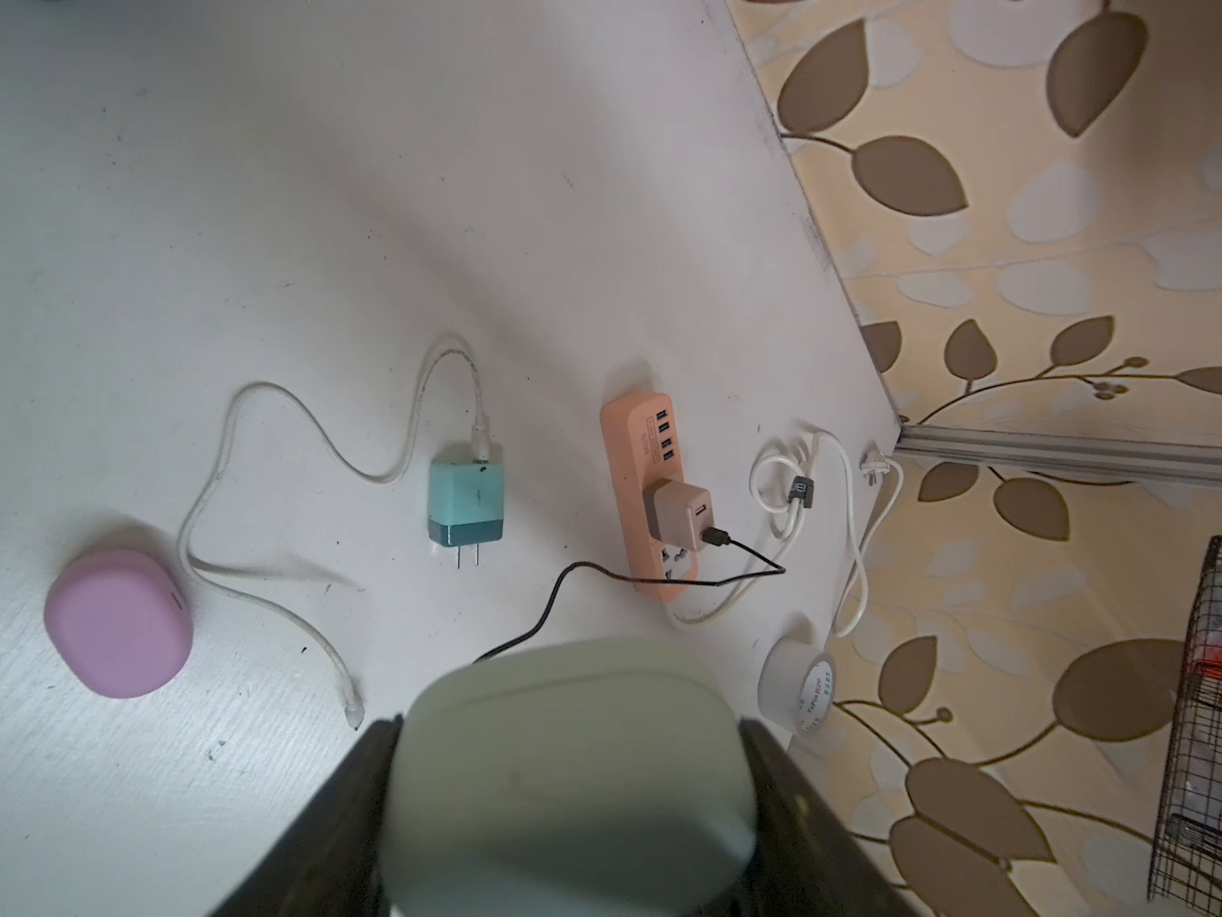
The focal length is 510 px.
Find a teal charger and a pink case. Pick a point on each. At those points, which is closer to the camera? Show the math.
Teal charger: at (465, 485), depth ≈ 29.6 cm
Pink case: at (119, 625), depth ≈ 20.8 cm
Compare the depths: 20.8 < 29.6
Closer: pink case
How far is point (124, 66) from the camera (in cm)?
20.8
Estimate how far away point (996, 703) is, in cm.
60.5
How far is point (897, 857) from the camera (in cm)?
59.3
